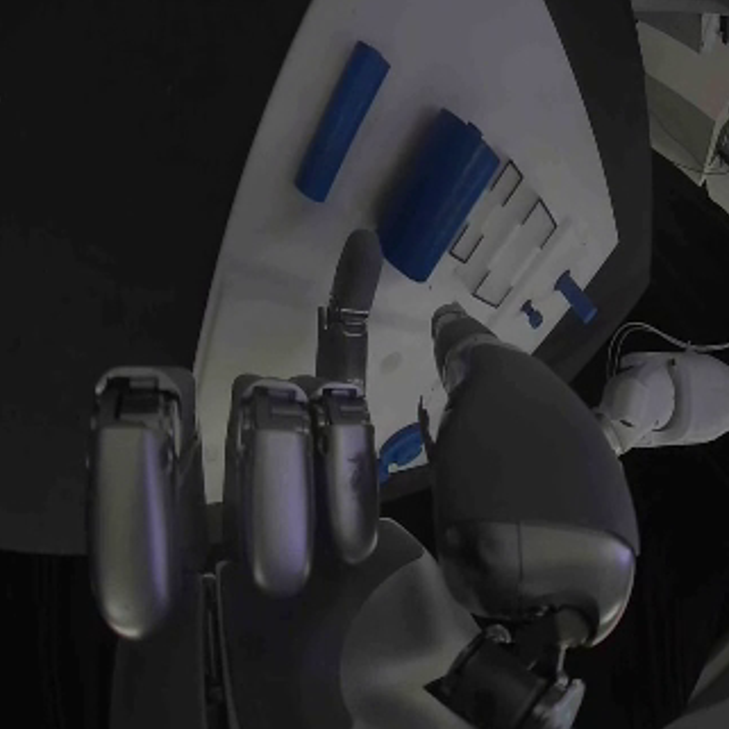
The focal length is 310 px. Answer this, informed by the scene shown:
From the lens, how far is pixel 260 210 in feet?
0.38

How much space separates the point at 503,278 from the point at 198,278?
183mm

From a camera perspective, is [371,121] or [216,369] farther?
[216,369]

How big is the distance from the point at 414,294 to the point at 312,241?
81 millimetres

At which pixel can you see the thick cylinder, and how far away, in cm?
(434,189), 11.4 cm

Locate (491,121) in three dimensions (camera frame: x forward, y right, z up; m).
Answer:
(0.130, 0.066, 0.100)

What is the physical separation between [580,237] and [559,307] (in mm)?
91

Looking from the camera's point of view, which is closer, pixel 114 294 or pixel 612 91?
pixel 114 294

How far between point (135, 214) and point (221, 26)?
67 millimetres

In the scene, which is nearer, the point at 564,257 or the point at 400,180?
the point at 400,180

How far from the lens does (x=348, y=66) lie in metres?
0.09

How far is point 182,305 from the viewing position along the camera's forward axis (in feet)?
0.43

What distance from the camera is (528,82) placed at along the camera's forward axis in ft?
0.39

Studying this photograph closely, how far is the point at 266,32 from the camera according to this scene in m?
0.08

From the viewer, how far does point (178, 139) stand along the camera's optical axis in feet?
0.29

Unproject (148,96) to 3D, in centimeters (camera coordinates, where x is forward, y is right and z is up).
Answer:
(7.4, -7.6, 7.4)

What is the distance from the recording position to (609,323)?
1.666 feet

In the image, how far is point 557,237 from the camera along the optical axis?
0.698ft
